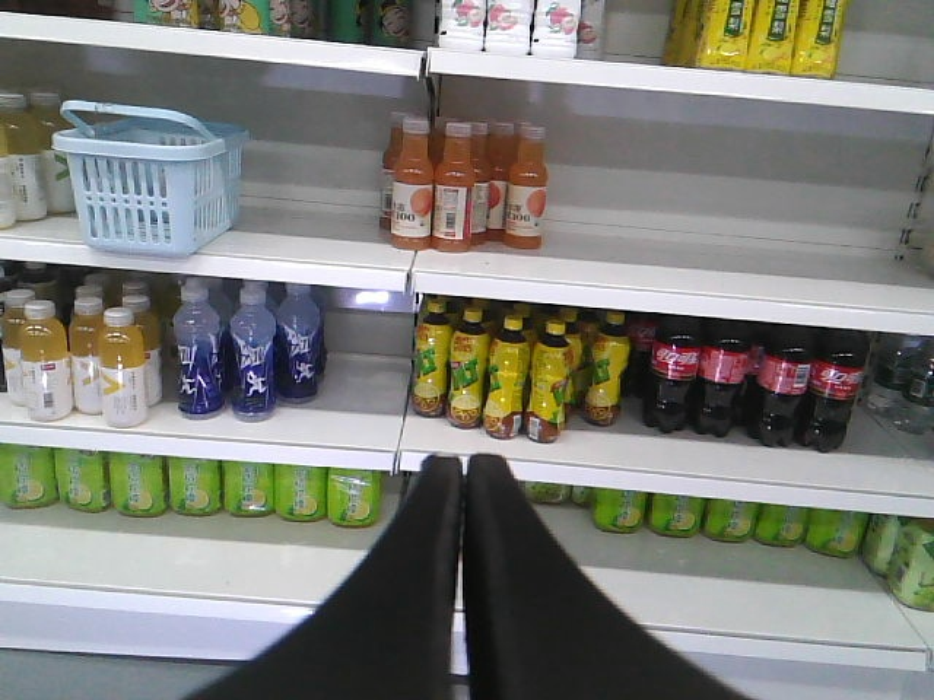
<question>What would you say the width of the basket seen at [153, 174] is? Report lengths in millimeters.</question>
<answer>246 mm.</answer>
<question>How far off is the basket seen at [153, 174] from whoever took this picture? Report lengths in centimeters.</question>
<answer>94.6 cm.</answer>
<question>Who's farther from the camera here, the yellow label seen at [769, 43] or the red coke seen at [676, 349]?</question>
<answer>The red coke.</answer>
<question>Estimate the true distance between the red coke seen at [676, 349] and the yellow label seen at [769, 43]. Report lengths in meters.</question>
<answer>0.486 m.</answer>
